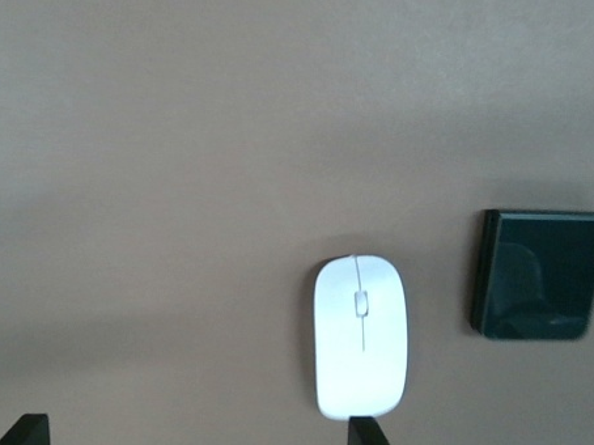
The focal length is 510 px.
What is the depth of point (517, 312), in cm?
32.3
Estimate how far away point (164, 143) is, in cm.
30.1
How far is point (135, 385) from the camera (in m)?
0.340
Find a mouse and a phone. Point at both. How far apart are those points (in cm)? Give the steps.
Mouse: pixel (361, 335), depth ~ 31.0 cm
Phone: pixel (538, 272), depth ~ 31.7 cm
Difference in the image plane ~ 12.0 cm
Depth difference = 31.7 - 31.0 = 0.7 cm
Total distance = sqrt(difference in the image plane**2 + depth difference**2) = sqrt(12.0**2 + 0.7**2) = 12.0 cm
